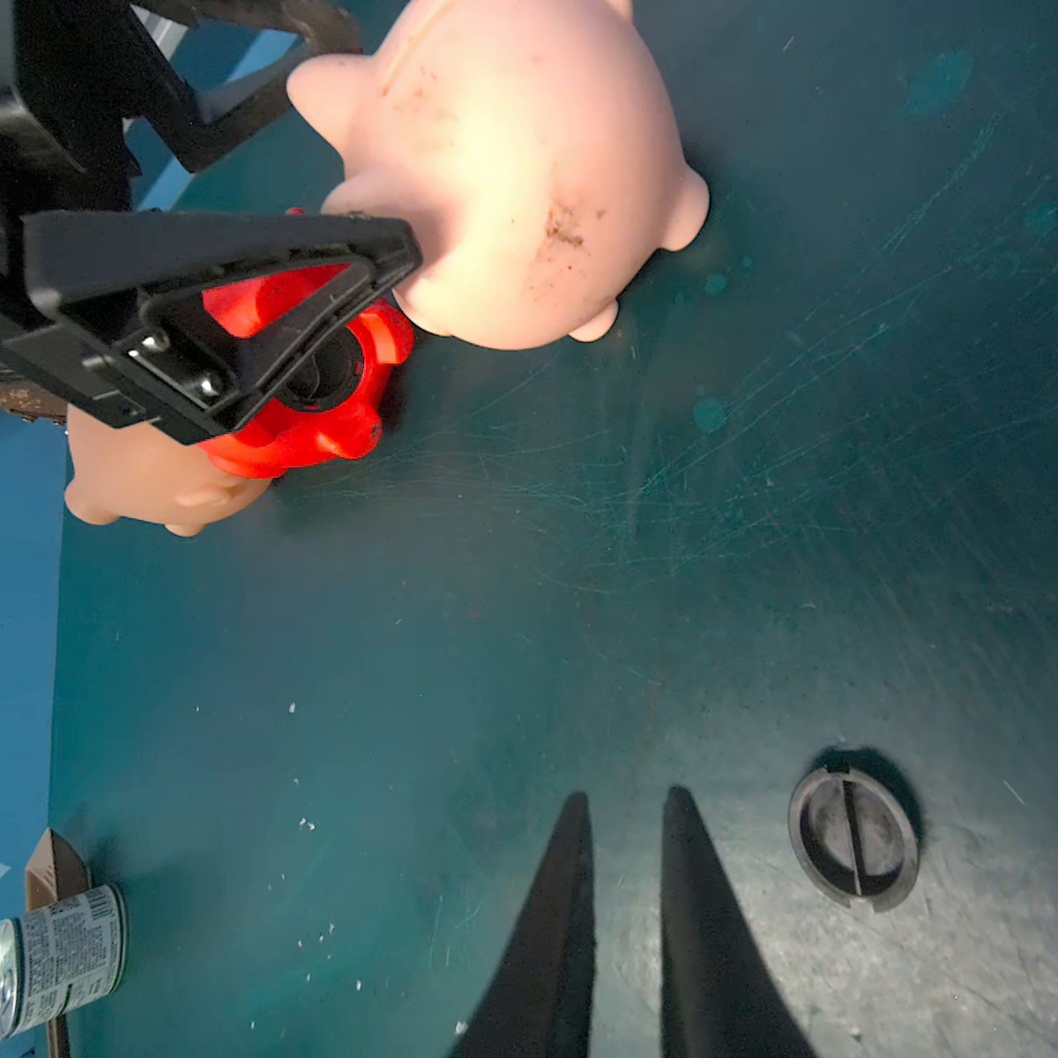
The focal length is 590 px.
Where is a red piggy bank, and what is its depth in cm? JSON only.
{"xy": [317, 430], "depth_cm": 30.4}
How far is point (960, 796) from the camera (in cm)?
16.2
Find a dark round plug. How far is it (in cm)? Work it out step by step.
Pixel: (853, 838)
Endpoints: (812, 881), (897, 796)
Size in the image = √((897 - 812)² + (881 - 796)²) = 120 px
True size ≈ 3.6 cm
Distance from the camera = focal length × true size / size in the image = 590 × 3.6 / 120 = 17.7 cm
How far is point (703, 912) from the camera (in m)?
0.073
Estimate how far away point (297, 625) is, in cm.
36.3
